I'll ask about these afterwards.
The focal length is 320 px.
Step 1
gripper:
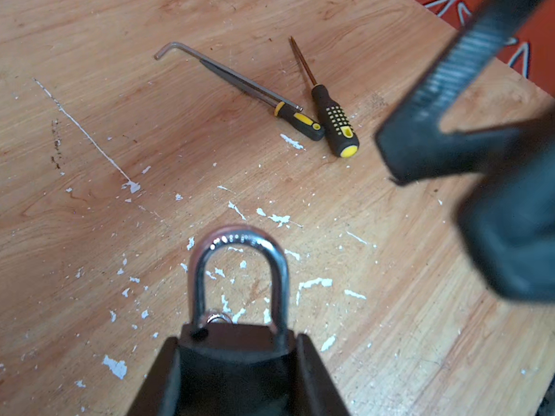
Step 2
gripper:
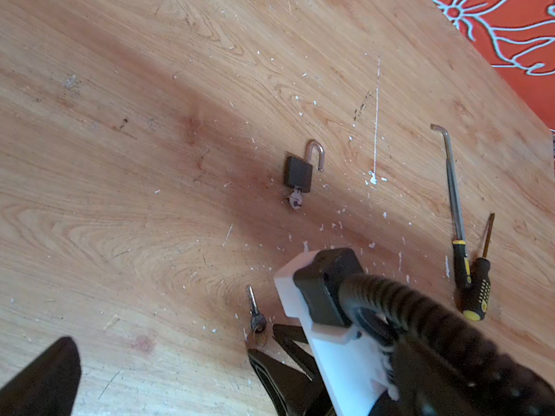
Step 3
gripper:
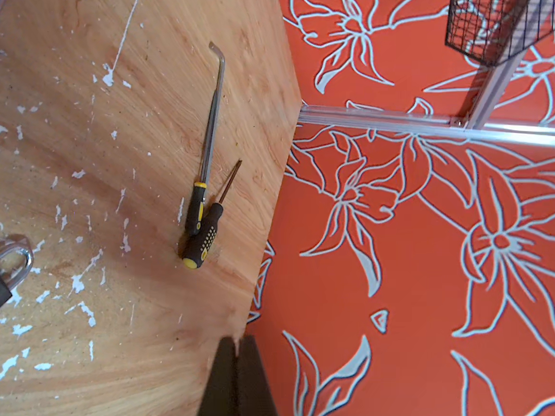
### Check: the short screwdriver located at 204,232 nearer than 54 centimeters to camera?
Yes

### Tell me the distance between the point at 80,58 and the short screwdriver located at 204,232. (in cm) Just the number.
24.0

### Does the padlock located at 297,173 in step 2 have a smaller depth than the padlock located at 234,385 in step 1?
No

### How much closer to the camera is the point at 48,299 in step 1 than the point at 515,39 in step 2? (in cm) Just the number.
40.3

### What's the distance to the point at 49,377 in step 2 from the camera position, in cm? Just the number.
7.8

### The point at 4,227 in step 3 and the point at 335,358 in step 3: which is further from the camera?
point at 335,358 in step 3

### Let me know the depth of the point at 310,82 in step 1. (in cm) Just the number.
40.8

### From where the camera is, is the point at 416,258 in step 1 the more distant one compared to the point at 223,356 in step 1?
Yes

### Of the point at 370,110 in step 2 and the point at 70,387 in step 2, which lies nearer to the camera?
point at 70,387 in step 2

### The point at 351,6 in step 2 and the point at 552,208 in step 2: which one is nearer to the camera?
point at 351,6 in step 2

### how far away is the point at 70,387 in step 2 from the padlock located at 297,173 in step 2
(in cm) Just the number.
27.5

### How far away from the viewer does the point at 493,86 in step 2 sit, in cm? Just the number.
67.3

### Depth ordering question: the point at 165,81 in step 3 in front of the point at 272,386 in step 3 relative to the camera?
Yes

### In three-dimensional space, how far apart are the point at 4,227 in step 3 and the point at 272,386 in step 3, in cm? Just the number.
66.0

